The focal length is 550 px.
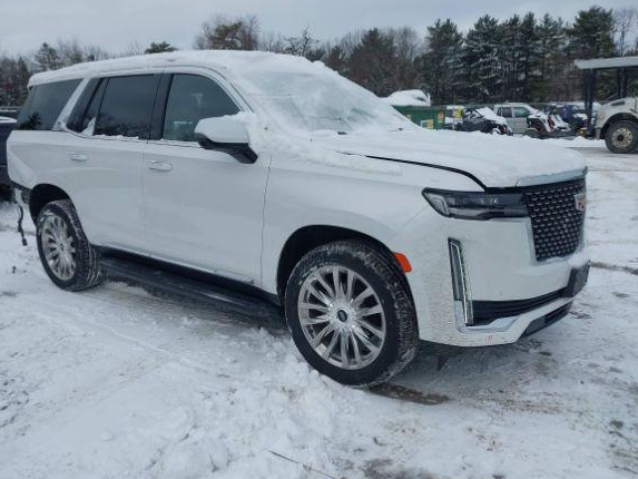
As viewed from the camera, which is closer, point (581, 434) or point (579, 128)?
point (581, 434)

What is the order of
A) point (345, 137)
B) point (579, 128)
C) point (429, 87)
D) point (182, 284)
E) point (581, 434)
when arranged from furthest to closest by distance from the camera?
1. point (429, 87)
2. point (579, 128)
3. point (182, 284)
4. point (345, 137)
5. point (581, 434)

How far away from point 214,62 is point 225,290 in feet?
5.22

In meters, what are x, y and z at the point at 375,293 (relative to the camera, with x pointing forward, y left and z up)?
(3.06, -0.31, -0.30)

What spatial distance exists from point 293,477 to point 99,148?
3.15 metres

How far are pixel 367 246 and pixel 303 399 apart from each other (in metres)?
0.94

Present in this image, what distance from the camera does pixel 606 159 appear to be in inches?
584

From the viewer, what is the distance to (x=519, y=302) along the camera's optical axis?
2.97 meters

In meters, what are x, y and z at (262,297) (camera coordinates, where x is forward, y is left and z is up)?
(3.70, 0.38, -0.39)

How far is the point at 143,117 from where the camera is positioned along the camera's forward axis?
4.22m

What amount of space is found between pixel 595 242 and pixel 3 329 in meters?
6.12

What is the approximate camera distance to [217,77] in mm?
3770

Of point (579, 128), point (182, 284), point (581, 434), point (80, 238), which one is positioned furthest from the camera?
point (579, 128)

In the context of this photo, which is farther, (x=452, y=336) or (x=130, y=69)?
(x=130, y=69)

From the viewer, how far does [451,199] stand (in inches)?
111

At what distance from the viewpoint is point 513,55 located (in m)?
60.2

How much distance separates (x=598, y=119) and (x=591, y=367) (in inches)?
616

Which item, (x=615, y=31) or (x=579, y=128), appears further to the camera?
(x=615, y=31)

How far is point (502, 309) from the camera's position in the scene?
2.94 m

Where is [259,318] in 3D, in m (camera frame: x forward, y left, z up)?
(4.10, 0.44, -0.58)

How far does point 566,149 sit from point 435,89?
2572 inches

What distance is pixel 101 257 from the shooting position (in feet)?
15.8

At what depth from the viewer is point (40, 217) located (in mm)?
5185
